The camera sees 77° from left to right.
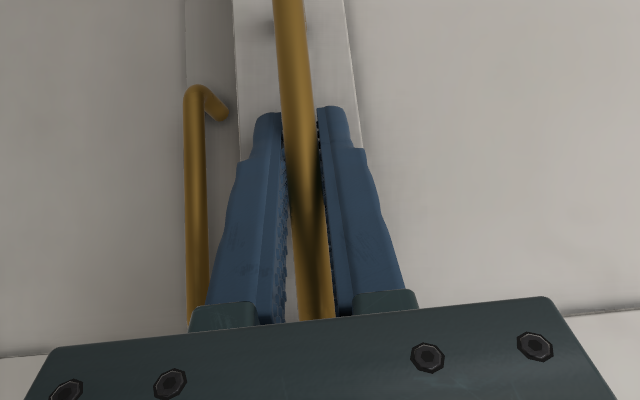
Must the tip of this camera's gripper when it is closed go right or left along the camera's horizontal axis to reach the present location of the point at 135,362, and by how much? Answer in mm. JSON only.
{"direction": "left", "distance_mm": 21}

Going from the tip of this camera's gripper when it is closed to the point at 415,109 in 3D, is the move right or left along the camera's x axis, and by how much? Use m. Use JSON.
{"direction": "right", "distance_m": 0.052}

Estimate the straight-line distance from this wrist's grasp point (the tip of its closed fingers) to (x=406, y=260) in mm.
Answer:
71

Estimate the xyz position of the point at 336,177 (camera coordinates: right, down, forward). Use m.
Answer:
(0.005, -0.006, 0.116)

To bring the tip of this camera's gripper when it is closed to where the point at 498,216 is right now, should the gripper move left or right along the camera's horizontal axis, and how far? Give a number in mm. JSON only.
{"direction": "right", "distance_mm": 84}

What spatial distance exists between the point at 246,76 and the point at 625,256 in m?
0.18

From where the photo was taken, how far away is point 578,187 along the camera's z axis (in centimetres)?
17.4

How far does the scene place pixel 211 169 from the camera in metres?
0.26

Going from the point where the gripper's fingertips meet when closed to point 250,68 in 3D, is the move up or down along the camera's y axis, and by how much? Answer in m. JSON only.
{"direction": "up", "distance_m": 0.032}

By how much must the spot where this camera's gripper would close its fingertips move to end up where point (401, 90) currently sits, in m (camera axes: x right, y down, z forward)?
(0.046, -0.022, 0.024)

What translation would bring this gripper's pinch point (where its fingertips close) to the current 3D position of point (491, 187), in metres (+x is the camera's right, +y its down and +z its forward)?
(0.083, 0.024, 0.011)

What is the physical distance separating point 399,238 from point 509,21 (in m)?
0.12

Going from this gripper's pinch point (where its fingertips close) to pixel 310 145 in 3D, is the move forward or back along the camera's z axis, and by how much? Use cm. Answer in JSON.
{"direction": "back", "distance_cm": 3.1}

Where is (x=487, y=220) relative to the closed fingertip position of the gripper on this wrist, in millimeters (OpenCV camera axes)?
(80, 38, 8)

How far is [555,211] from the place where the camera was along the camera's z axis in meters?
0.17

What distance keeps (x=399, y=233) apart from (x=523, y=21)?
122 millimetres

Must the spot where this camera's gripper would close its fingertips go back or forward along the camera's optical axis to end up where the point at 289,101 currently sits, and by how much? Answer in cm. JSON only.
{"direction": "back", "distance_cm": 2.7}

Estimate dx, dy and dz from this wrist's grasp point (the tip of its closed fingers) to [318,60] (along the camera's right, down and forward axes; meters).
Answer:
(0.007, -0.036, 0.022)

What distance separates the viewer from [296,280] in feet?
0.41

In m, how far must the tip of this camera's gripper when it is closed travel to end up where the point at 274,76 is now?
0.04
